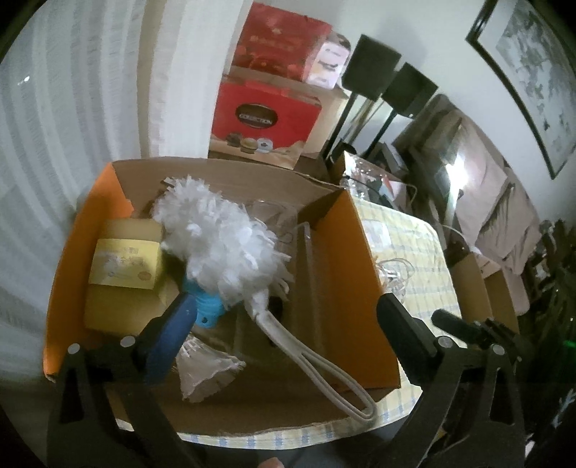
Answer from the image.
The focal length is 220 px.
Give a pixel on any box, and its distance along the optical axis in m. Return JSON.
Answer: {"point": [364, 288], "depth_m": 0.214}
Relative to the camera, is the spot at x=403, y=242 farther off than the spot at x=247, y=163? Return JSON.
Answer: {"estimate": true}
